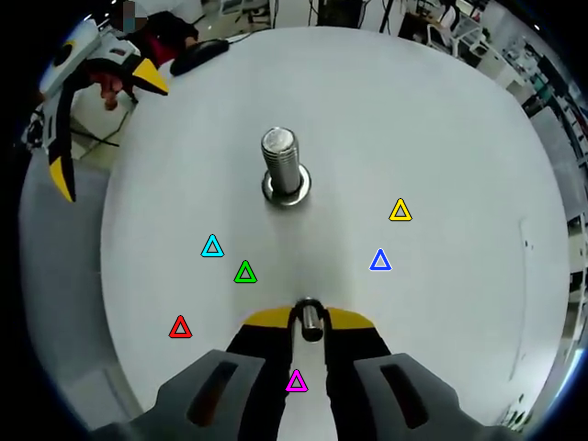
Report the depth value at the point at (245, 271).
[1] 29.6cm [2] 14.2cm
[2] 14.2cm
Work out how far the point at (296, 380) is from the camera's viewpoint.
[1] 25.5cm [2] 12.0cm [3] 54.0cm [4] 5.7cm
[2] 12.0cm
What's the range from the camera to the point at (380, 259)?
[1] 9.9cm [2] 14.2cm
[2] 14.2cm
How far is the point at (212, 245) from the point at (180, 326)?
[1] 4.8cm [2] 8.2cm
[2] 8.2cm
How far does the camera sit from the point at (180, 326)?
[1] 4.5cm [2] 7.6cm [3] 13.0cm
[3] 13.0cm
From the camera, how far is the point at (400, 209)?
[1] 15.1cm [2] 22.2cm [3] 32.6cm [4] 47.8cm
[1] 15.1cm
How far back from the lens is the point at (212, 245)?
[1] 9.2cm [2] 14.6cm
[2] 14.6cm
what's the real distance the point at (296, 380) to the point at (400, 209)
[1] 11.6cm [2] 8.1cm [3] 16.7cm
[3] 16.7cm
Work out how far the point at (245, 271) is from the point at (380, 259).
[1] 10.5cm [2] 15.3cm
[1] 10.5cm
